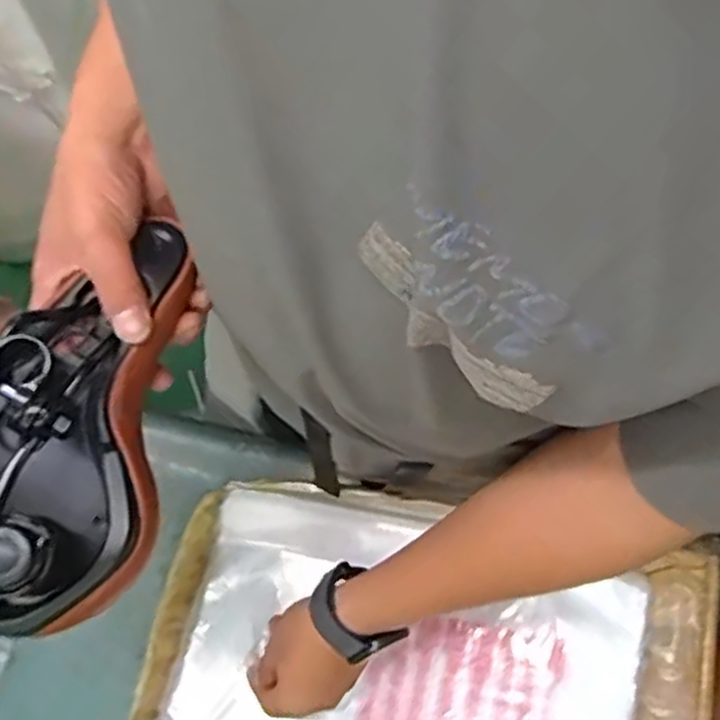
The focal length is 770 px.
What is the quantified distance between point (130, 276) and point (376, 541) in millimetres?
329

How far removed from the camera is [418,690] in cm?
66.5

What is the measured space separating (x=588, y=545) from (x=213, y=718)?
41.2 centimetres

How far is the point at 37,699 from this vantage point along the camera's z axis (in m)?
0.708

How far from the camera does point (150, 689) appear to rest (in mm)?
657

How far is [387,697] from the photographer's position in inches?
26.23

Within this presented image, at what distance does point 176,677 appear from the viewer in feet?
2.220

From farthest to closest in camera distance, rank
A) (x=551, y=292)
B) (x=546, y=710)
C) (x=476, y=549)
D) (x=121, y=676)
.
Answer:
(x=121, y=676), (x=546, y=710), (x=476, y=549), (x=551, y=292)

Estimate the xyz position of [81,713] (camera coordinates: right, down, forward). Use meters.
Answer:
(-0.249, 0.323, 0.705)

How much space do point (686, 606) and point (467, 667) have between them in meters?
0.216

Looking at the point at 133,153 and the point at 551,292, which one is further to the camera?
the point at 133,153

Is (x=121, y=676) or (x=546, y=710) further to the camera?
(x=121, y=676)

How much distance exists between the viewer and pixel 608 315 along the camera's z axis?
22.9 cm

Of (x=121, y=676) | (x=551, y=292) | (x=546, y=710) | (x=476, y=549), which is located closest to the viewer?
(x=551, y=292)

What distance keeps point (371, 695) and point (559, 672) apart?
16.8cm

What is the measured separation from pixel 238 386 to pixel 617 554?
402mm

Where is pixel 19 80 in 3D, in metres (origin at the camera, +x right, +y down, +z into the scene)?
(-0.473, -0.388, 1.186)

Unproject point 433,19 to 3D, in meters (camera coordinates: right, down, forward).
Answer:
(0.019, -0.083, 0.198)

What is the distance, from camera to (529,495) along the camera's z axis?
1.505 feet

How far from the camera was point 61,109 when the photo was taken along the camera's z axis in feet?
4.082

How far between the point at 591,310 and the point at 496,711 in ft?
1.733

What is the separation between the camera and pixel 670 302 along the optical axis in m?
0.212
